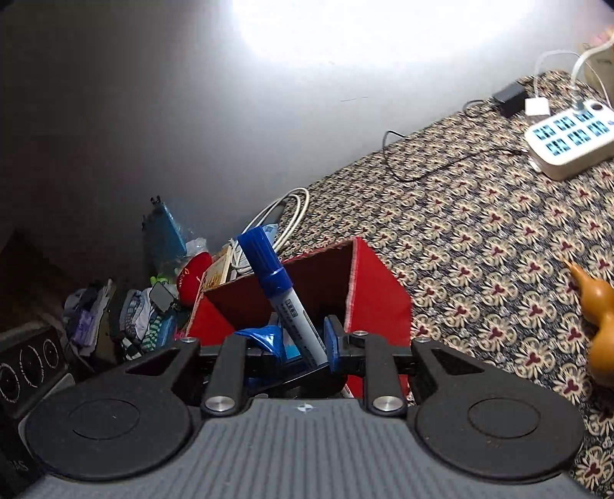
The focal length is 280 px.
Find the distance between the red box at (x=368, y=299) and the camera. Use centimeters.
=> 24.4 centimeters
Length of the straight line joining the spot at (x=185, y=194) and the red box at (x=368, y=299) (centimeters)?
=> 76.1 centimeters
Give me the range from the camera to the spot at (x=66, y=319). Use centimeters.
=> 88.9 centimeters
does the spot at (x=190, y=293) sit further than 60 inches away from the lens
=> no
